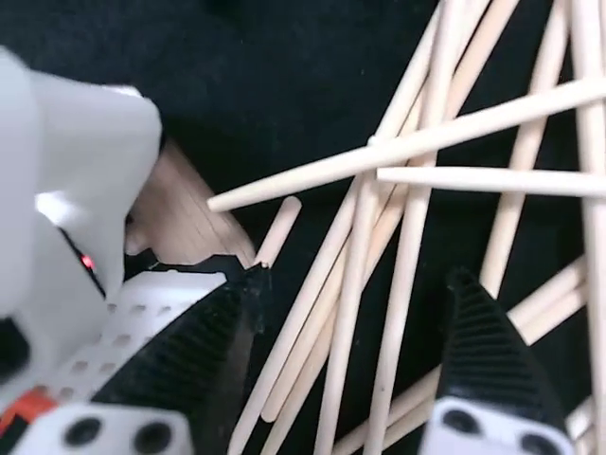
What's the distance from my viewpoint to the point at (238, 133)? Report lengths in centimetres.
Approximately 13 cm
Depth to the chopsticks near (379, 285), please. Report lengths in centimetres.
Approximately 13 cm
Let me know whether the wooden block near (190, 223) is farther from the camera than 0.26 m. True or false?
False
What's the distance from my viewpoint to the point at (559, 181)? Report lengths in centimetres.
Approximately 11 cm
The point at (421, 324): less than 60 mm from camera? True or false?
False
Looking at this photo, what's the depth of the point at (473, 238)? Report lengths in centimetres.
Approximately 13 cm
